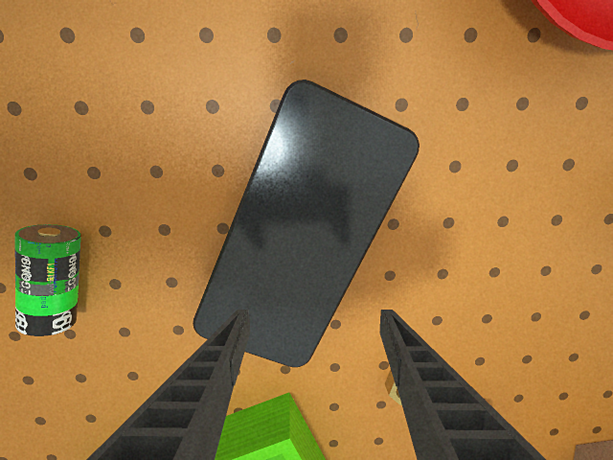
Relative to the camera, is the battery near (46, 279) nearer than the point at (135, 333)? yes
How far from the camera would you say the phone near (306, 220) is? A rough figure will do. 18 centimetres
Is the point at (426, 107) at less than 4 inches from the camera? no
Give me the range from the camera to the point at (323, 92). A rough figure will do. 16 centimetres
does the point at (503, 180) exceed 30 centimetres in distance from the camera no
